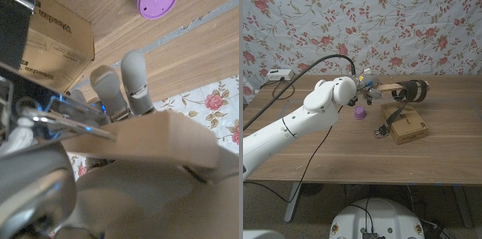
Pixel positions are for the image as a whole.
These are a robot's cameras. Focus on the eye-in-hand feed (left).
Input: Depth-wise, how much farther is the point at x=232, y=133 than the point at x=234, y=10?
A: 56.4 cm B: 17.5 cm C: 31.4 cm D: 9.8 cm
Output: B
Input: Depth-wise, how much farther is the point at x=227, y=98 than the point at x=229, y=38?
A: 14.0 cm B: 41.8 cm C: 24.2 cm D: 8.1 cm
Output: A
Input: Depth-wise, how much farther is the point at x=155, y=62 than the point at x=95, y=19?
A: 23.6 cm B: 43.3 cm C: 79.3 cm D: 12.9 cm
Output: D
